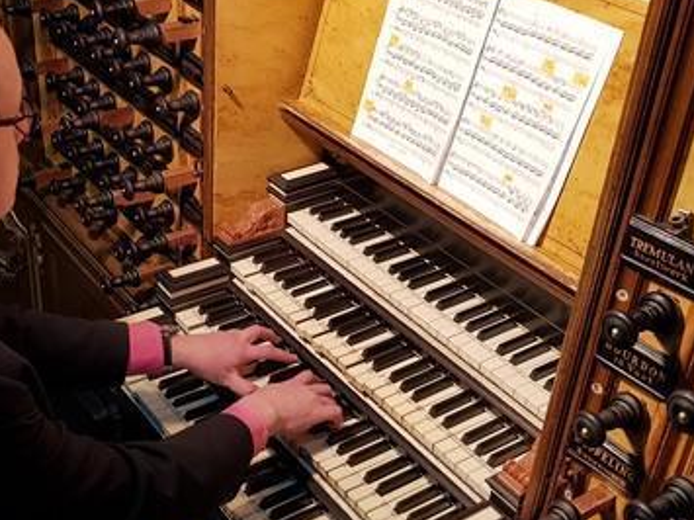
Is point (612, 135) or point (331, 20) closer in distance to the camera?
point (612, 135)

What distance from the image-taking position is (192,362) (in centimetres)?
226

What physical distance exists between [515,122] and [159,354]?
95 centimetres

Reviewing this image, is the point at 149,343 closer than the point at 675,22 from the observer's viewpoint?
No

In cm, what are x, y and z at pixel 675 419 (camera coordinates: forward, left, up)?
(146, -48, -24)

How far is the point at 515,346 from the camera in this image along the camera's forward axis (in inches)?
88.1

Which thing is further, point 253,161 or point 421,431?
point 253,161

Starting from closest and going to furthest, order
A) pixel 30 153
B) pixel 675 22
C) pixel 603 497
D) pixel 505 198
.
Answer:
1. pixel 675 22
2. pixel 603 497
3. pixel 505 198
4. pixel 30 153

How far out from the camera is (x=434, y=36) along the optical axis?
2236 mm

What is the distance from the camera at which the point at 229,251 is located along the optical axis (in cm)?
259

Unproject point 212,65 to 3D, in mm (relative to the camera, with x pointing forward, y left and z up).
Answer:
(2505, 350, 502)

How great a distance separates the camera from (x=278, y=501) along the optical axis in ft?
6.94

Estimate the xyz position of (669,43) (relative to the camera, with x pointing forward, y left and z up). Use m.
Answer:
(1.38, -0.44, 0.30)

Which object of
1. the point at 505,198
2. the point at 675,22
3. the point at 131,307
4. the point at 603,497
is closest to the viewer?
the point at 675,22

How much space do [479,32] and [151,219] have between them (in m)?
1.26

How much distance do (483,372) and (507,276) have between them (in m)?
0.30

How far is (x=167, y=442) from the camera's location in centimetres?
175

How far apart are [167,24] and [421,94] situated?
0.76 m

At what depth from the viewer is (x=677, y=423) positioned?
1.45 metres

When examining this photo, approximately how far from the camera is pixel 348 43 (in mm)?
2492

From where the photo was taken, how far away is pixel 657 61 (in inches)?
55.1

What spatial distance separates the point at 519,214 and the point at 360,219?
0.65 m

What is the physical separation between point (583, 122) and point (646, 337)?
56cm
